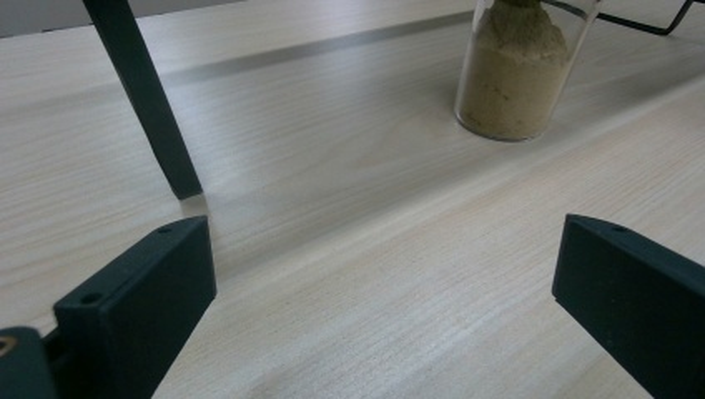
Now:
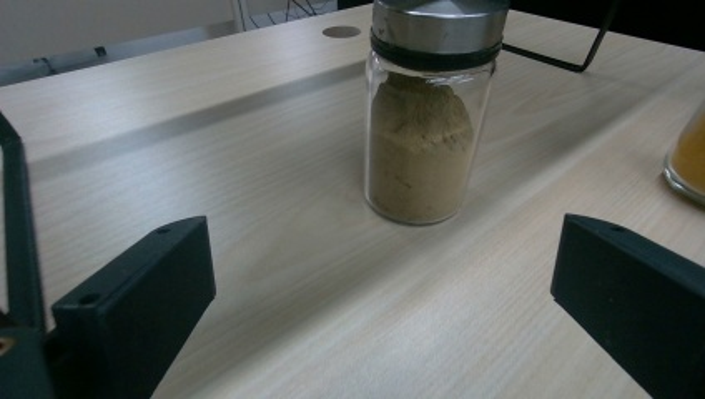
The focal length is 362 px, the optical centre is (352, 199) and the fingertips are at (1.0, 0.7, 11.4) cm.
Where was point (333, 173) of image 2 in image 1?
[425, 98]
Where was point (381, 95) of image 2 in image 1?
[487, 17]
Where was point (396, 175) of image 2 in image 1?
[495, 87]
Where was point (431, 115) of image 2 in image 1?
[530, 39]
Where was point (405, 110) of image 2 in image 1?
[506, 33]
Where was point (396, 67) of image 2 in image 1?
out of view
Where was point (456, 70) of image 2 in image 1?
out of view
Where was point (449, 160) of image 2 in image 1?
[548, 73]
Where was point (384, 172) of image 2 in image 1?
[484, 85]
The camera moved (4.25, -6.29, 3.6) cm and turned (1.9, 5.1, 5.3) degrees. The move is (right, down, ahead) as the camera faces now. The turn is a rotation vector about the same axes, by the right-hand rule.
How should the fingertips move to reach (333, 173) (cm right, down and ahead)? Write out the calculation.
In image 1: (425, 98)
Lens distortion: small
With the camera's turn undone = (425, 98) rotated by (-1.9, -5.1, -5.3) degrees = (383, 107)
Shift in y = 107 - 173 = -66 px
Pixels from centre = 107 - 199 = -92 px
Depth = (focal length * move down - pixels from centre * move ahead) / shift = (362 * (-6.29) - (-92) * 3.6) / (-66) = (-2276.98 - (-331.2)) / (-66) = -1945.78 / (-66) = 29.5 cm
Right of the camera = (x - centre x) * depth / focal length = (333 - 352) * 29.5 / 362 = -1.5 cm
Down from the camera = (y - centre y) * depth / focal length = (173 - 199) * 29.5 / 362 = -2.1 cm
From the fingertips = (right, down, depth) - fingertips = (-1.5, -2.1, 29.5) - (1.0, 0.7, 11.4) = (-2.5, -2.8, 18.1) cm
Is that point where the fingertips would close? no
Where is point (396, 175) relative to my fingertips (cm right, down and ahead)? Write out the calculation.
In image 1: (495, 87)
Lens distortion: small
With the camera's turn undone = (495, 87) rotated by (-1.9, -5.1, -5.3) degrees = (448, 92)
Shift in y = 92 - 175 = -83 px
Pixels from centre = 92 - 199 = -107 px
Depth = (focal length * move down - pixels from centre * move ahead) / shift = (362 * (-6.29) - (-107) * 3.6) / (-83) = (-2276.98 - (-385.2)) / (-83) = -1891.78 / (-83) = 22.8 cm
Right of the camera = (x - centre x) * depth / focal length = (396 - 352) * 22.8 / 362 = 2.8 cm
Down from the camera = (y - centre y) * depth / focal length = (175 - 199) * 22.8 / 362 = -1.5 cm
From the fingertips = (right, down, depth) - fingertips = (2.8, -1.5, 22.8) - (1.0, 0.7, 11.4) = (1.8, -2.2, 11.4) cm
Is that point where the fingertips would close? no
